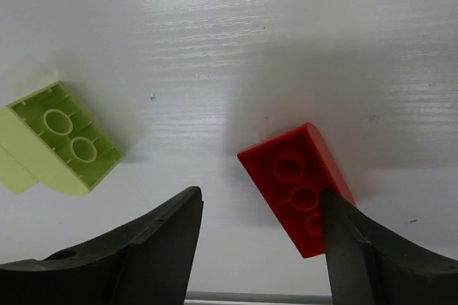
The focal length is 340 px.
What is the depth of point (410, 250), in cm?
8.1
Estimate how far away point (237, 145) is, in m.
0.162
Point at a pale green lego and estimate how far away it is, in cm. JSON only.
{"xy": [46, 141], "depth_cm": 14.5}
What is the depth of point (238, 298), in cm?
22.1
